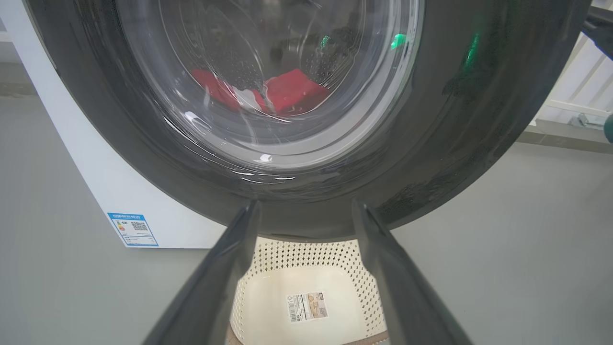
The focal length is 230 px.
Question: Estimate the true distance between the surface at column 79, row 195 and the surface at column 454, row 257. [metres]
Answer: 1.103 metres

Question: Let me know the depth of the surface at column 260, row 301. [metres]
Answer: 0.502 metres

Question: What's the camera's distance to the surface at column 454, row 257? [metres]
Answer: 0.667 metres

Question: Tell me the distance from the camera to the surface at column 490, row 188. [metres]
Answer: 0.967 metres

Question: Which is the closer of the two, the surface at column 191, row 219 or the surface at column 449, row 281?
Answer: the surface at column 191, row 219

Question: camera to the surface at column 79, row 195 distance pls
[metres]
Answer: 0.648 metres

